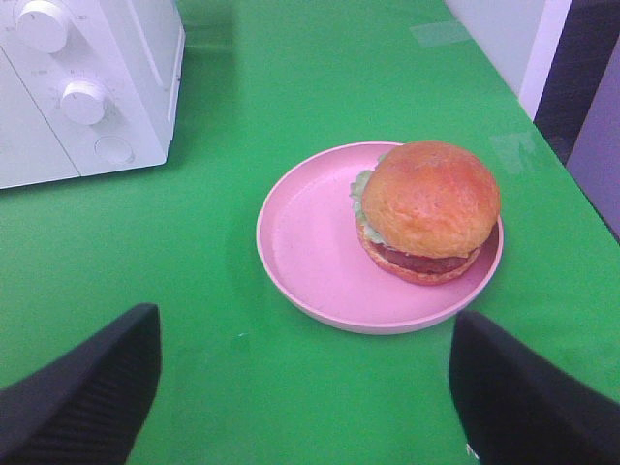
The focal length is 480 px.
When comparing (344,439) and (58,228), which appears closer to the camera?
(344,439)

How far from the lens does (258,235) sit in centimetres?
40.0

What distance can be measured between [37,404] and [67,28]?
385 millimetres

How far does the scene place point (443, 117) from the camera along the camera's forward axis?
1.711 ft

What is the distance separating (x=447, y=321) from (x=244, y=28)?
503mm

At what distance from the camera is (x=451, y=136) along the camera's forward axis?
502 millimetres

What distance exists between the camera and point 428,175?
12.66 inches

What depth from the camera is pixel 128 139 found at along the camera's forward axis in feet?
1.576

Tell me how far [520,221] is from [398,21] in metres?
0.360

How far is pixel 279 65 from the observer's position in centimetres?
61.8

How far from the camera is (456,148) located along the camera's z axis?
13.66 inches

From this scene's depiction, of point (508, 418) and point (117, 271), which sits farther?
point (117, 271)

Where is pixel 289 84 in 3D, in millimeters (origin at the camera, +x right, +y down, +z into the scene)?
(-26, -159, 591)

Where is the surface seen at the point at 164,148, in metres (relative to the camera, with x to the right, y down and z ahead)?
(-0.151, -0.069, 0.503)

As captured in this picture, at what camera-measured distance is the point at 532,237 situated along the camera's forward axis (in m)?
0.412

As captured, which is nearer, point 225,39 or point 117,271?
point 117,271

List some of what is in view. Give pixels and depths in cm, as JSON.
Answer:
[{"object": "burger", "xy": [428, 211], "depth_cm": 31.4}]

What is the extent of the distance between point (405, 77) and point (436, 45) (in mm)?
80
